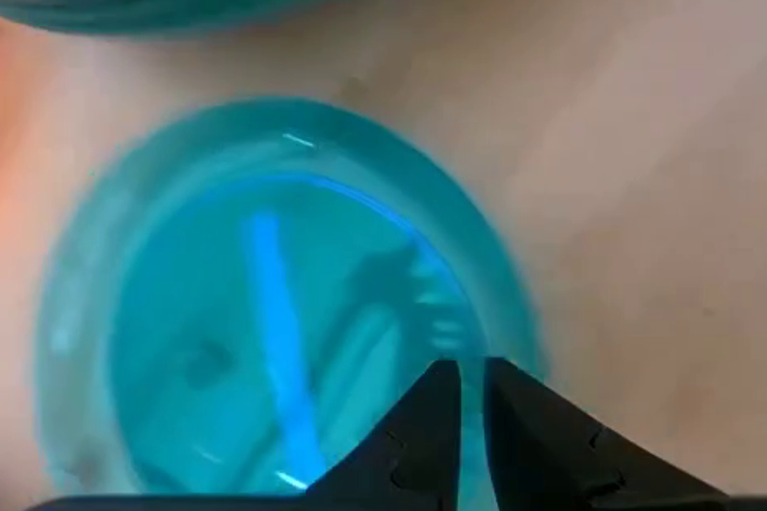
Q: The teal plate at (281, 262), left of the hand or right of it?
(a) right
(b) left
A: b
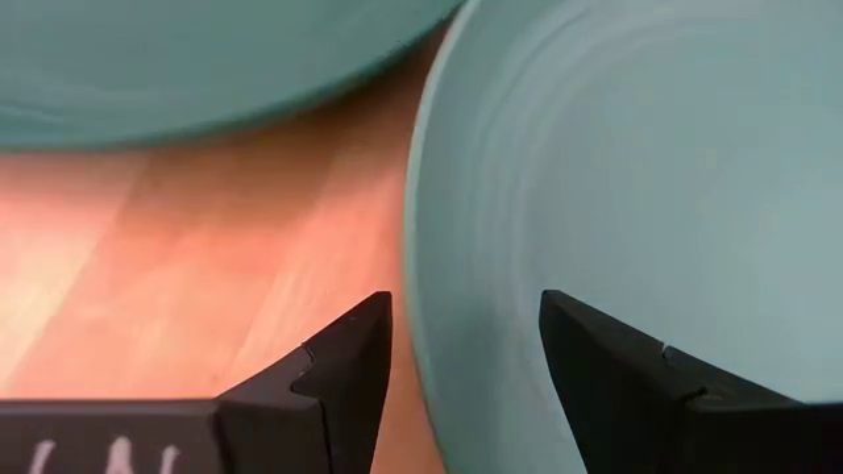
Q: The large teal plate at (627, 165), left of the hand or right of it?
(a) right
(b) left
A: a
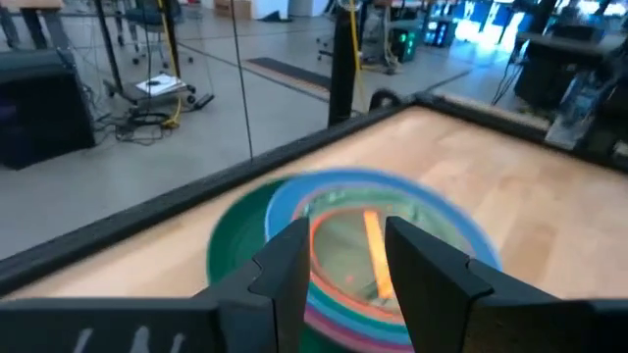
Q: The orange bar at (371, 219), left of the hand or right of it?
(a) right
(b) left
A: a
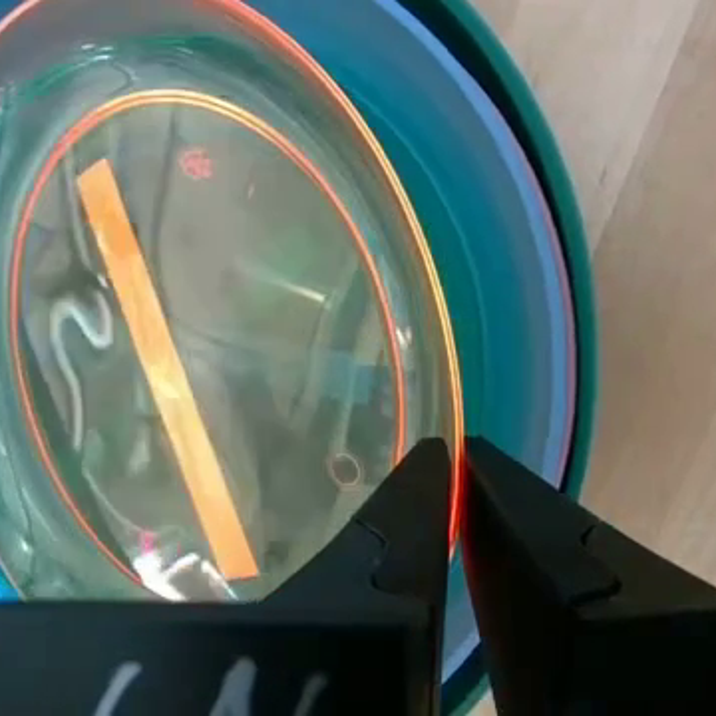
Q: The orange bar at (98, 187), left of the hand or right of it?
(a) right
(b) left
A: b
